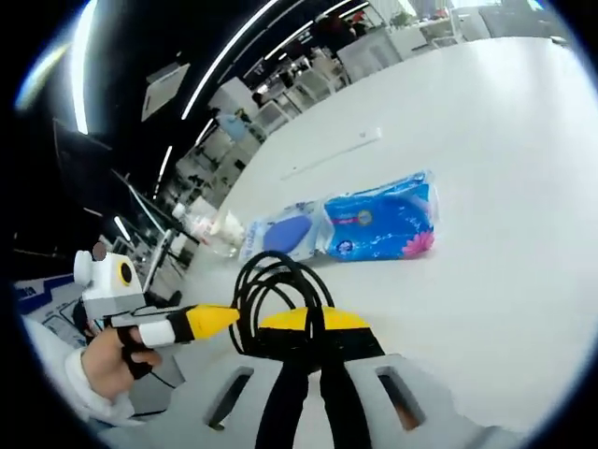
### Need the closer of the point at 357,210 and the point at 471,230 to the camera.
the point at 471,230

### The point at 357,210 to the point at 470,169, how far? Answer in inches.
about 6.1 inches

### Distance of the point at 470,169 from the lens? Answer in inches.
about 6.8 inches

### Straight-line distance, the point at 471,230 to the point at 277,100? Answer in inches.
about 131.9 inches

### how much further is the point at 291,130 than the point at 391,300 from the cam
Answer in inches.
about 26.9 inches

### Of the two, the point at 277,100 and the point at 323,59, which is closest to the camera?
the point at 323,59

